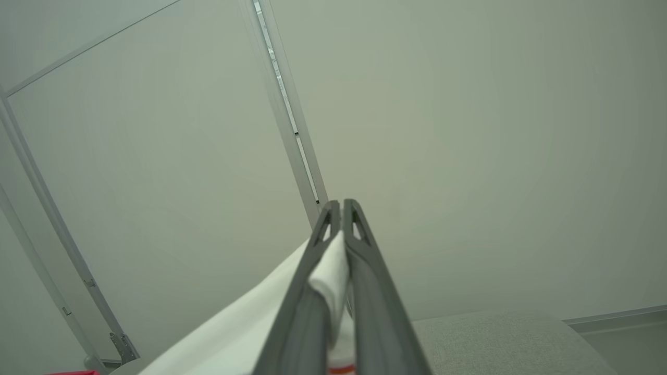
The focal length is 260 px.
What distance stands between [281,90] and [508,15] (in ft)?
1.463

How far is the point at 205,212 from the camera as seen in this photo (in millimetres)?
652

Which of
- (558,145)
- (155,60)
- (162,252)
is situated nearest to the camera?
(558,145)

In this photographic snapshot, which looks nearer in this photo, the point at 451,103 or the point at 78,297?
the point at 451,103

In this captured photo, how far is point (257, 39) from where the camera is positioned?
0.526 metres

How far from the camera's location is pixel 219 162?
24.13 inches

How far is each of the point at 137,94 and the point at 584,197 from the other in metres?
1.005

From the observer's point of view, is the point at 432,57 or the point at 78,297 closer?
the point at 432,57

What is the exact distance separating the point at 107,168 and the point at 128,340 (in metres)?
0.594

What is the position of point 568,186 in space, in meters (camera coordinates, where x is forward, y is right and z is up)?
(0.485, 0.460, 0.001)

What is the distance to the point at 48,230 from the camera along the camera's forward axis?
76.7 cm

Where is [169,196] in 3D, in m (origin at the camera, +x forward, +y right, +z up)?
(0.660, -0.421, -0.025)

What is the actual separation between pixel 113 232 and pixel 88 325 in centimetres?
42.1

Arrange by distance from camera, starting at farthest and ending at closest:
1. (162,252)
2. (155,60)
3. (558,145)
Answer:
(162,252)
(155,60)
(558,145)

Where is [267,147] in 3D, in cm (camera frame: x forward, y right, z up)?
(58.5, -14.7, 9.0)

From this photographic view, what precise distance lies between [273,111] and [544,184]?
571mm

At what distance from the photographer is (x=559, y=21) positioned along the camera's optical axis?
42.4cm

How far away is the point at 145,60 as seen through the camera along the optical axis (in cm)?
58.1

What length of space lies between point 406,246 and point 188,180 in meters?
0.549

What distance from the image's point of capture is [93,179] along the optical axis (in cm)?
69.6

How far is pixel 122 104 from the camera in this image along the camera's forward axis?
62.0 cm

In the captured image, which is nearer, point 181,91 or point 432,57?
point 432,57

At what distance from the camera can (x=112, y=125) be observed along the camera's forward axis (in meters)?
0.641
